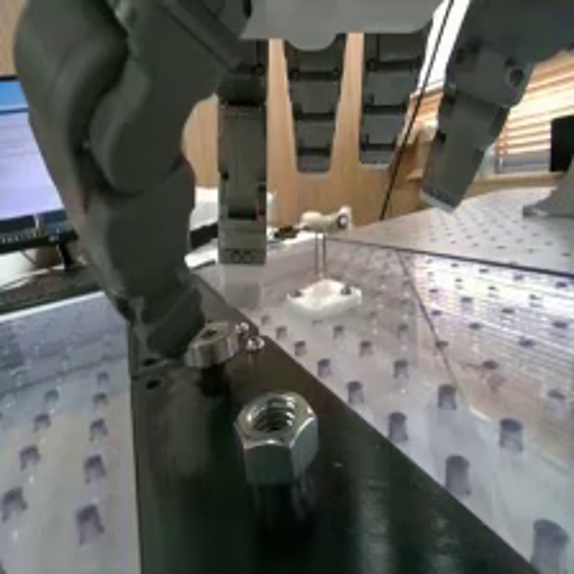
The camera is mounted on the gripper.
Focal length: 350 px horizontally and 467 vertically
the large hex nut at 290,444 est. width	1.8 cm
